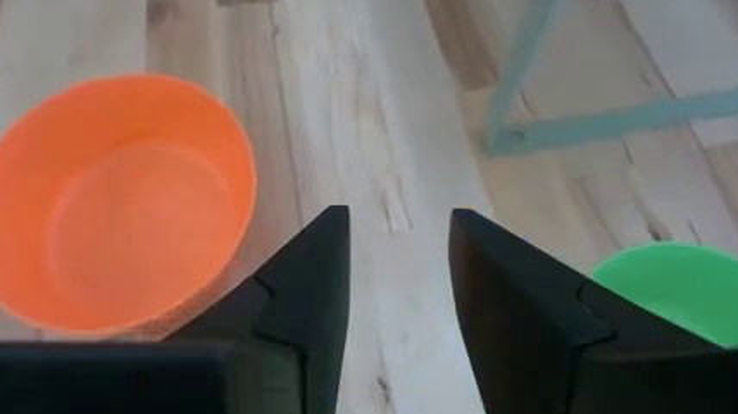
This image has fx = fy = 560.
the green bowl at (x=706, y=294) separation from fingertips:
189 mm
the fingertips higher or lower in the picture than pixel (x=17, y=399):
higher
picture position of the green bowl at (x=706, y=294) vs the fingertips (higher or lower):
lower
